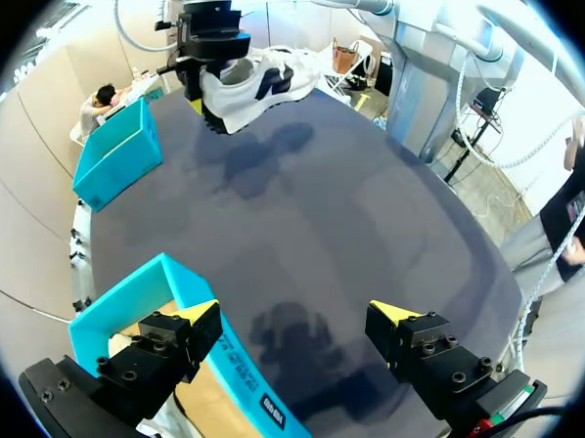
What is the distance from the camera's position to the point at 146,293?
0.262 m

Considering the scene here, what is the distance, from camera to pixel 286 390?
25.9 cm

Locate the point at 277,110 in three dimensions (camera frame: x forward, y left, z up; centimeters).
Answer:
(63.2, 5.2, 36.6)

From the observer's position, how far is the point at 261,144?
0.544 m

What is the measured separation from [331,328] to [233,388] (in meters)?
0.200

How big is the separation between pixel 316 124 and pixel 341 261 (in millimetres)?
425

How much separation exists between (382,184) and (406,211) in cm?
8.9

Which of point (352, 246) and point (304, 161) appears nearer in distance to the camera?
point (352, 246)

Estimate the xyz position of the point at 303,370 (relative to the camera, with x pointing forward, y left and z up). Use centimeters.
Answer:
(27.9, -1.8, -25.2)

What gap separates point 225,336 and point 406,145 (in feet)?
3.290

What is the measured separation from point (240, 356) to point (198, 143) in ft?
1.904

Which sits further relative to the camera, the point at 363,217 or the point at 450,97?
the point at 450,97

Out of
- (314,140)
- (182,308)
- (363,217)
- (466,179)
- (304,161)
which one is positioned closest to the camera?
(182,308)

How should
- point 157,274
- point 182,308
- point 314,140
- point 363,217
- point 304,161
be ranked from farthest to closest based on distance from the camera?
point 314,140
point 304,161
point 363,217
point 157,274
point 182,308

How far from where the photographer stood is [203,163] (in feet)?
1.692

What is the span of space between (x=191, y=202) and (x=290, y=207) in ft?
0.777

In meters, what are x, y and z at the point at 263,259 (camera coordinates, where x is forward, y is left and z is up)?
(0.381, 0.054, -0.076)

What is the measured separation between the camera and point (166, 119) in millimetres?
672

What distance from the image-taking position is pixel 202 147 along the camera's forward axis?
1.813 ft

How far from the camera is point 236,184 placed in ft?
1.553

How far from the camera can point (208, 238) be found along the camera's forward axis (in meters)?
0.405

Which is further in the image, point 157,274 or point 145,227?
point 145,227

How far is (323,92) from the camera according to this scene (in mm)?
707
